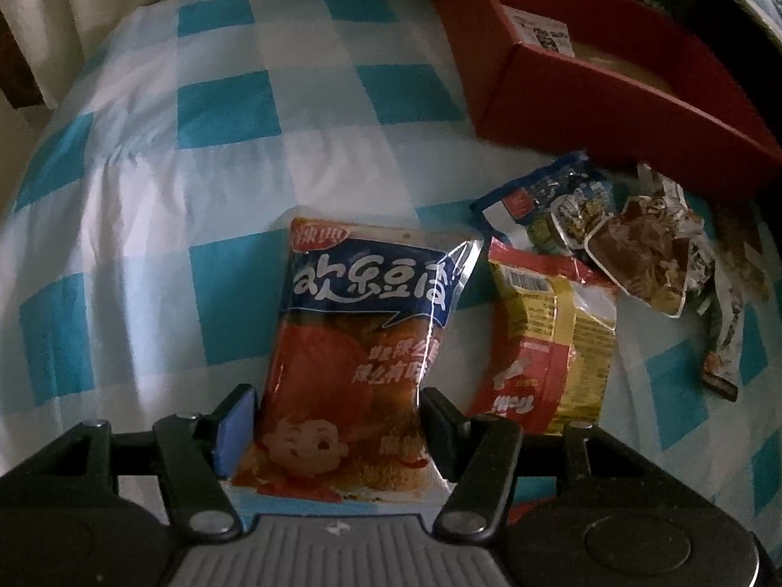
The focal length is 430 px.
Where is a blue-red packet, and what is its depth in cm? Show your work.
Pixel: (368, 333)
Edge pixels: (339, 503), (375, 226)
Span in the image = sqrt((375 - 339)^2 + (503 - 226)^2) = 279 px
Real span: about 9.9 cm
Distance = focal length * real span / span in the image = 430 * 9.9 / 279 = 15.3 cm
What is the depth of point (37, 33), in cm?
26.4
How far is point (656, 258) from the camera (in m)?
0.179
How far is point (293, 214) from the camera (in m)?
0.200
